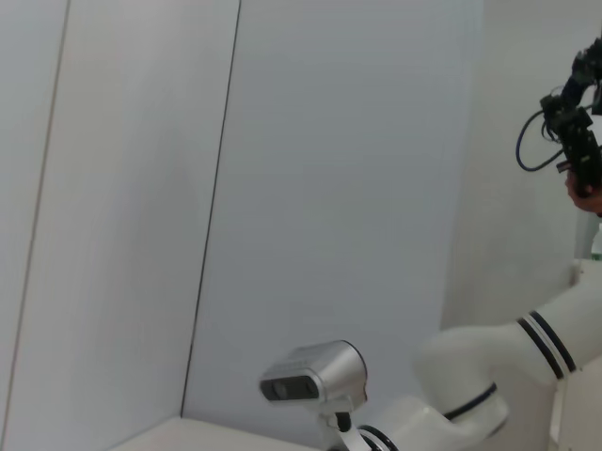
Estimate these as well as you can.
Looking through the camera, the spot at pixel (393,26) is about 91.1 cm away.
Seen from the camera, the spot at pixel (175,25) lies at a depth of 76.0 cm.
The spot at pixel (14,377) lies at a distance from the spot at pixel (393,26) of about 72.2 cm.
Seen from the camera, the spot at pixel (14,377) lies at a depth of 56.0 cm.
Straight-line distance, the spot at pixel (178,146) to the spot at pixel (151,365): 31.1 cm.
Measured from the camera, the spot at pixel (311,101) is 91.6 cm away.
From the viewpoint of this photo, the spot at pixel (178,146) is 80.3 cm away.
